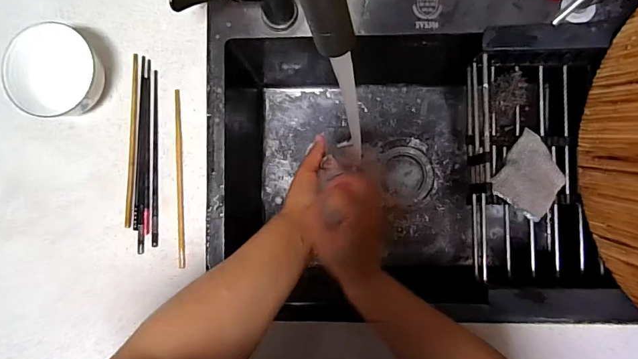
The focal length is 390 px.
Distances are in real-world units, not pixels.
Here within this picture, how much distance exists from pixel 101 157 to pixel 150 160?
0.069 metres

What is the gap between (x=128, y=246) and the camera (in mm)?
523

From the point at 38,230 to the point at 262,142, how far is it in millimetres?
367

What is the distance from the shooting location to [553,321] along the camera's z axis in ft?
1.652

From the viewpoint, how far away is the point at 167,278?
1.698 ft

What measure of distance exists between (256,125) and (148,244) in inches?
11.91

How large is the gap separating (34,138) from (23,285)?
0.203 m

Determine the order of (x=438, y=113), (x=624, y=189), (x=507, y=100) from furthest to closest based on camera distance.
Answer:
(x=438, y=113) > (x=507, y=100) > (x=624, y=189)

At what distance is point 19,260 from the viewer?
0.542 metres

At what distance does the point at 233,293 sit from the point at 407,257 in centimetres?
43.4

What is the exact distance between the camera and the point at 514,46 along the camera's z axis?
0.532 m

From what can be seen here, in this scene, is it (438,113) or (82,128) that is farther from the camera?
(438,113)

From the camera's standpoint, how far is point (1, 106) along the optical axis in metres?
0.545

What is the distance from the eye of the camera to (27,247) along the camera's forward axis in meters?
0.539

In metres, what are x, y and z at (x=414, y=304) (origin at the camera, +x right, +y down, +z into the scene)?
(0.093, 0.122, 0.383)

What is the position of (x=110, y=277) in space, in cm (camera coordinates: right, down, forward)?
(-27.8, 13.1, 52.3)

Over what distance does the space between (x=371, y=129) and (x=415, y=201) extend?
15.7 cm

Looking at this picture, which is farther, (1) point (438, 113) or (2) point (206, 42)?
(1) point (438, 113)

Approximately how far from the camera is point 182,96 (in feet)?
1.756

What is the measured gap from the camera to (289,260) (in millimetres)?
399

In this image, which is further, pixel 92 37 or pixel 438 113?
pixel 438 113

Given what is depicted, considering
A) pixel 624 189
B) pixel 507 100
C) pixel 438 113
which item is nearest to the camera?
pixel 624 189

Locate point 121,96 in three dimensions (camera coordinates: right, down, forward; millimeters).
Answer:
(-269, -112, 538)
